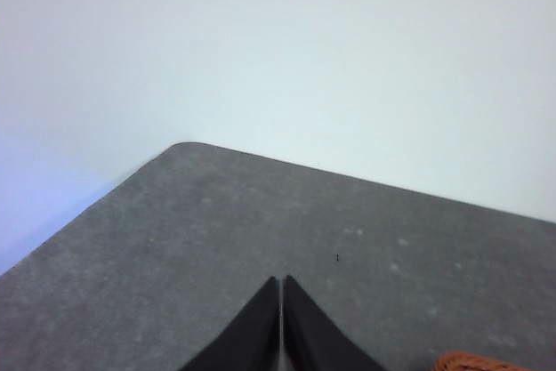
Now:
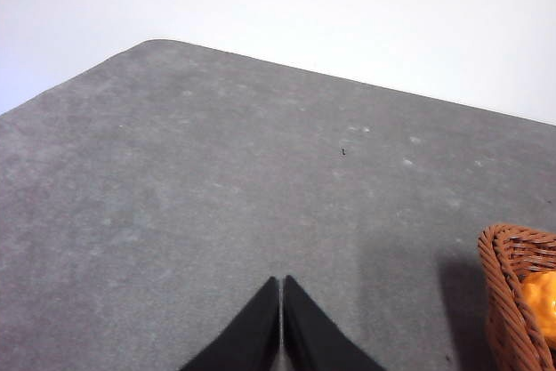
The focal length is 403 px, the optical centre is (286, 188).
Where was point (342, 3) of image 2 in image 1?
[340, 115]
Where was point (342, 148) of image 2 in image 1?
[337, 253]
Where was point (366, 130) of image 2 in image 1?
[360, 232]
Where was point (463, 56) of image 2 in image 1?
[449, 159]
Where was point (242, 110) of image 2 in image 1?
[252, 216]
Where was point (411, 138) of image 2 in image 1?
[399, 240]
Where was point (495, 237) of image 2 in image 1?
[445, 366]
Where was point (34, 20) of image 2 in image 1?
[78, 123]
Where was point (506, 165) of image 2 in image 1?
[485, 267]
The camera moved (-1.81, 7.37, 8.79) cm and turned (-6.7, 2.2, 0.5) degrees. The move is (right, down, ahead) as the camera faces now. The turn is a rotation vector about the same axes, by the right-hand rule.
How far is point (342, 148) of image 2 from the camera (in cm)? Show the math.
In image 1: (337, 253)
Lens distortion: small
Without the rotation = (337, 253) rotated by (6.7, -2.2, -0.5) degrees = (321, 205)
Shift in y = 205 - 148 = 57 px
Pixels from centre = 205 - 188 = 17 px
Depth = (focal length × move down - pixels from centre × move ahead) / shift = (403 × 7.37 - 17 × 8.79) / 57 = (2970.11 - 149.43) / 57 = 2820.68 / 57 = 49.5 cm
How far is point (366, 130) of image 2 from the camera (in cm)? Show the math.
In image 1: (360, 232)
Lens distortion: small
Without the rotation = (360, 232) rotated by (6.7, -2.2, -0.5) degrees = (344, 184)
Shift in y = 184 - 130 = 54 px
Pixels from centre = 184 - 188 = -4 px
Depth = (focal length × move down - pixels from centre × move ahead) / shift = (403 × 7.37 - (-4) × 8.79) / 54 = (2970.11 - (-35.16)) / 54 = 3005.27 / 54 = 55.7 cm
